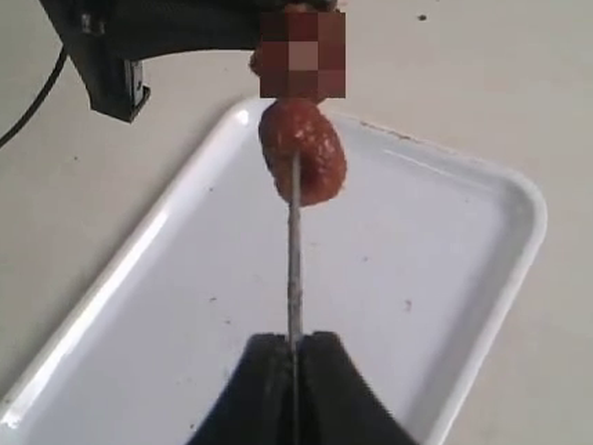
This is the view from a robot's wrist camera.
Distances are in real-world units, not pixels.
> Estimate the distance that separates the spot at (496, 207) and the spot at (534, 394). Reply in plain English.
93 mm or so.
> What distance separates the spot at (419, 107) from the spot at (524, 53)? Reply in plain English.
It's about 69 mm.
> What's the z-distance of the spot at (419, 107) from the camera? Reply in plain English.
It's about 391 mm away.
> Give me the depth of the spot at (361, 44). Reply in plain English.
The camera is 425 mm from the spot at (361, 44).
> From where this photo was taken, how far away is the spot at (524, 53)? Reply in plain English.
Around 394 mm.
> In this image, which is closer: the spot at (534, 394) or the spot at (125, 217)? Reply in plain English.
That's the spot at (534, 394).
